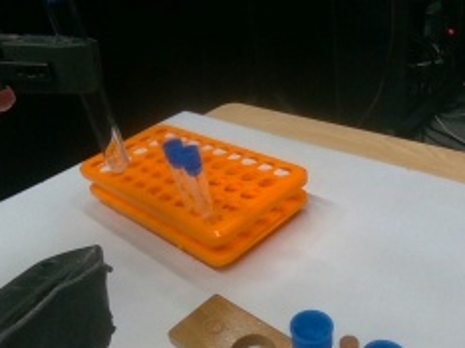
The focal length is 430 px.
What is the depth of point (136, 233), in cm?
44.8
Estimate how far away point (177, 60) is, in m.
1.447
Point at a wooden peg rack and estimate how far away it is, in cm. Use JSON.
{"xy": [225, 339], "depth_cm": 21.3}
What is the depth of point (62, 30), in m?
0.218
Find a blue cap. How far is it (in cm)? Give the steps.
Location: (310, 327)
Edges: (293, 340), (330, 340)
Apparent size = 330 − 293 = 37 px
Real size ≈ 1.4 cm
Depth = focal length × real size ÷ apparent size = 430 × 1.4 ÷ 37 = 16.3 cm
